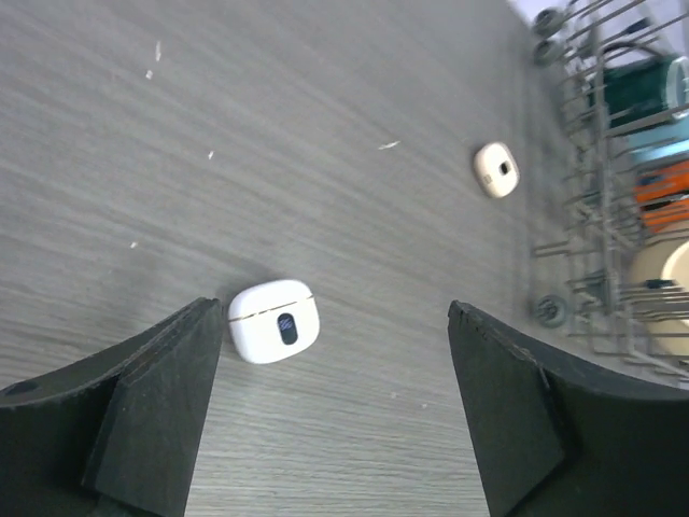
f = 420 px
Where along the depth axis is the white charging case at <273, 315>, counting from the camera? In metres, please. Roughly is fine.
Roughly 0.24 metres.

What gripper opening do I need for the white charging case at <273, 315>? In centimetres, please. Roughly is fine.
I'd put it at 5 centimetres.

